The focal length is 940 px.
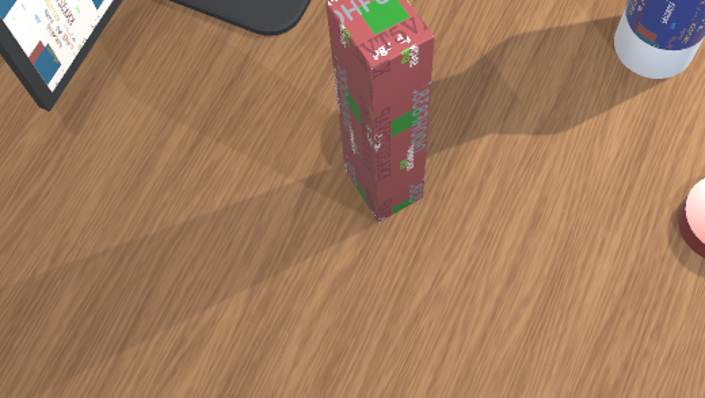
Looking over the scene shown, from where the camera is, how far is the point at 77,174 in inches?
26.97

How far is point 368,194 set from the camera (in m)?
0.643

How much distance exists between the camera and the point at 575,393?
61.0 centimetres

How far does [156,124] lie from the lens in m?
0.698

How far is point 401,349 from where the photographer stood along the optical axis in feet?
2.053

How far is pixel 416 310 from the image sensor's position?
2.085 feet

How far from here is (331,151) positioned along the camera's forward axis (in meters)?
0.684

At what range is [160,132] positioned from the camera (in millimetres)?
695

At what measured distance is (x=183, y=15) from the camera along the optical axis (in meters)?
0.734
